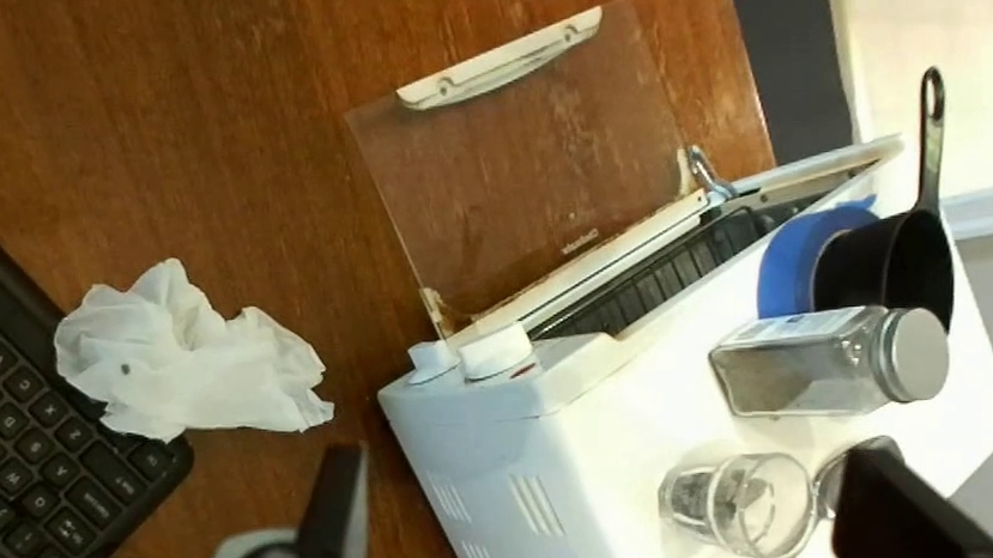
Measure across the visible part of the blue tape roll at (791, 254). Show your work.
Physical span ≈ 7.7 cm
Edge pixels: (761, 316), (841, 205)
Apparent span = √((841 - 761)² + (316 - 205)²) = 137 px
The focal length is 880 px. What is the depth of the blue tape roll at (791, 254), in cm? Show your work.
Distance = focal length × physical span / apparent span = 880 × 7.7 / 137 = 49.5 cm
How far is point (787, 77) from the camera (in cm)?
202.9
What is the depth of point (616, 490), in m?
0.442
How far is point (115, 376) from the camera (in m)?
0.480
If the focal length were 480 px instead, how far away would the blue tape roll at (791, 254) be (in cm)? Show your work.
Distance = focal length × physical span / apparent span = 480 × 7.7 / 137 = 27.0 cm
